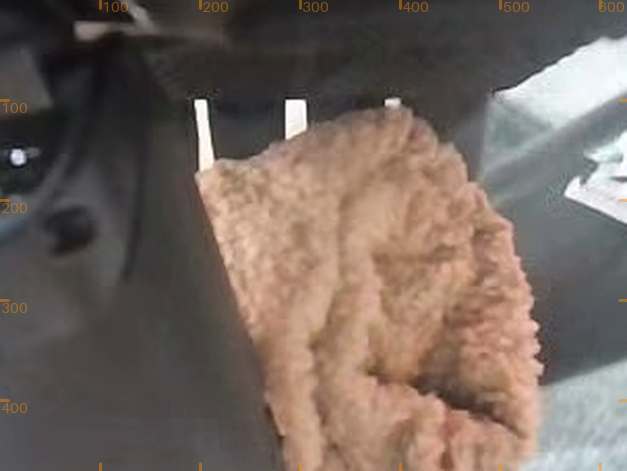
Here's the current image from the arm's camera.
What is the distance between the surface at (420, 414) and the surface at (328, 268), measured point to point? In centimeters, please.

2.3 cm

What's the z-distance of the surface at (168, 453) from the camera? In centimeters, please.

6.7 cm

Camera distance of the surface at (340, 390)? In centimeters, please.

8.2 cm

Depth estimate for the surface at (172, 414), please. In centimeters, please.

6.5 cm

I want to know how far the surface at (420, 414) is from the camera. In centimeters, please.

8.2 cm

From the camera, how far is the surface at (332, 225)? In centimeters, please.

8.5 cm

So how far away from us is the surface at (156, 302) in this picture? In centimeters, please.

5.9 cm

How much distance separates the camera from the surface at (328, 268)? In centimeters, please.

8.3 cm

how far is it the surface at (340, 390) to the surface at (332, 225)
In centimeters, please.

2.2 cm

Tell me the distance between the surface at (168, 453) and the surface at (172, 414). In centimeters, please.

0.6 cm

